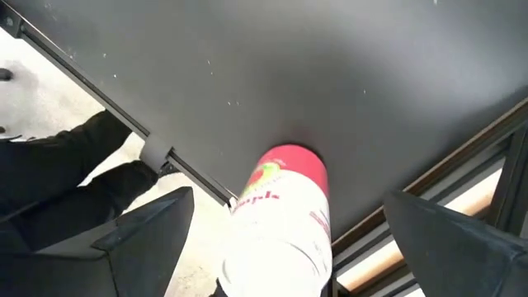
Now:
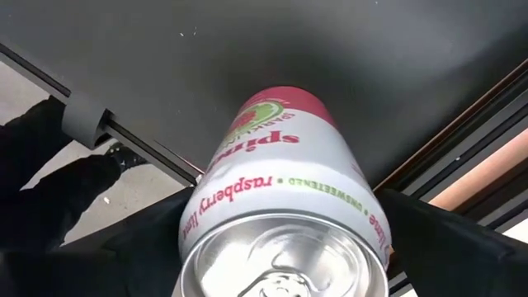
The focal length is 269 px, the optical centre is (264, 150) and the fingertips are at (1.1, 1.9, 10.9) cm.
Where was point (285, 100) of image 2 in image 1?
[284, 161]
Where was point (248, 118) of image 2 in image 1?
[258, 176]
